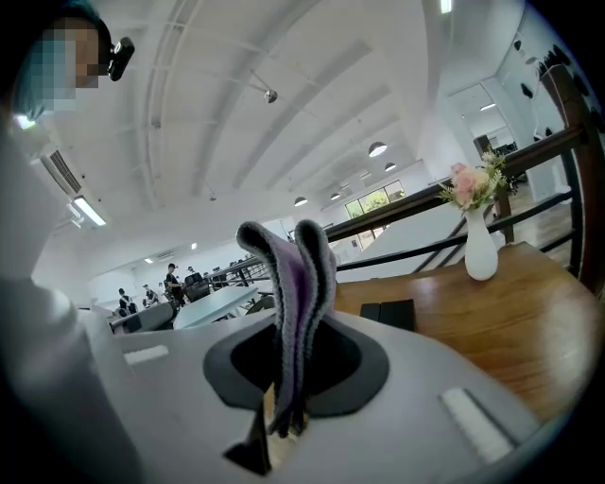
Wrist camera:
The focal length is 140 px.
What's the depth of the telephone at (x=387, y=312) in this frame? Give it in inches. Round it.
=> ~11 inches.
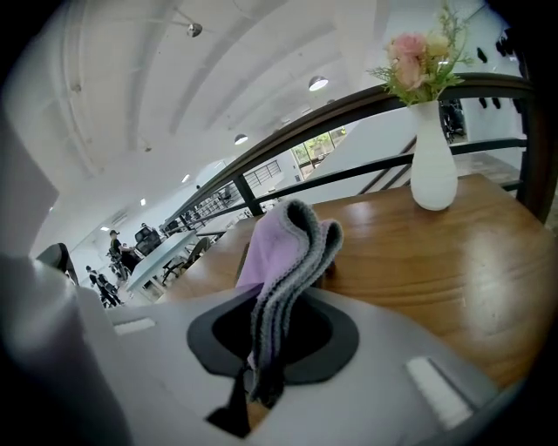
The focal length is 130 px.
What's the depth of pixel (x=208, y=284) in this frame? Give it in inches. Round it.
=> ~14 inches.
